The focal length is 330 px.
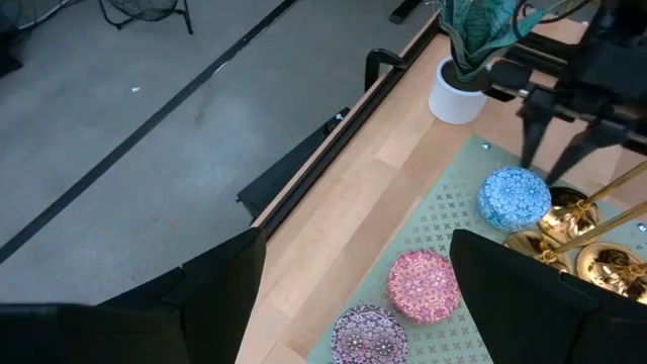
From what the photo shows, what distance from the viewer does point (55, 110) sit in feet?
5.960

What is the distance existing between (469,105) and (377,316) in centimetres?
40.9

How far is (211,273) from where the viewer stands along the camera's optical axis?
71 mm

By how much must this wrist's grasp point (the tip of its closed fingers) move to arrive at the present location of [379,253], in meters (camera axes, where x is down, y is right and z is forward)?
(0.081, 0.068, 0.375)

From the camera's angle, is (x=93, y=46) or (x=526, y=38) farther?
(x=93, y=46)

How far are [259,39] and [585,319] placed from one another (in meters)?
2.234

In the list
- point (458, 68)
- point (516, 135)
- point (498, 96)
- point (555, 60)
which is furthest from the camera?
point (555, 60)

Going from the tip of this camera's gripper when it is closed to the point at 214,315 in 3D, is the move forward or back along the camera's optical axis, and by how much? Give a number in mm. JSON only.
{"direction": "back", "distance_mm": 38}

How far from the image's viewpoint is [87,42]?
2.080 metres

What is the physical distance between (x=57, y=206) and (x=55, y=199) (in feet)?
0.139

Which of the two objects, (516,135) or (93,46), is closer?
(516,135)

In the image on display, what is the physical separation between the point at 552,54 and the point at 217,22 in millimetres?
2051

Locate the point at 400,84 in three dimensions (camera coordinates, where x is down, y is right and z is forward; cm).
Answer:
(-19.7, 14.5, 63.7)

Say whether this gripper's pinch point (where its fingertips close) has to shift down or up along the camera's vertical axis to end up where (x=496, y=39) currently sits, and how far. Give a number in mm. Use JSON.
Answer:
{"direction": "up", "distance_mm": 220}

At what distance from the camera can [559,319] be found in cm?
6.2

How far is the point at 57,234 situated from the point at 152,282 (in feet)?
6.039

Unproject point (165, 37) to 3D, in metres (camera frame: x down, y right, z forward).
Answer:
(-0.943, -1.032, 2.075)

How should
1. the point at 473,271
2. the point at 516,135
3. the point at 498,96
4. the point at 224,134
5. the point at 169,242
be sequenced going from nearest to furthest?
1. the point at 473,271
2. the point at 498,96
3. the point at 516,135
4. the point at 169,242
5. the point at 224,134

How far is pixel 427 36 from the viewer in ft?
2.245

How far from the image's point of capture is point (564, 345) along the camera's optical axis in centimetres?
6.1

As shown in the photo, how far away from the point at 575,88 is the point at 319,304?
394mm

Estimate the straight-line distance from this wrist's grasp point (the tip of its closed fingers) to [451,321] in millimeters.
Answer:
255

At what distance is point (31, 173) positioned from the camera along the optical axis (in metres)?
1.623

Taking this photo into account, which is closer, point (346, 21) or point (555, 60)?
point (555, 60)

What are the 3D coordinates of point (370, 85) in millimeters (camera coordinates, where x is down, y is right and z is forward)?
(-213, 94, 696)

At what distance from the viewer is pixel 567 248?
305 mm

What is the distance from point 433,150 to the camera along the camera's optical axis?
1.854 ft
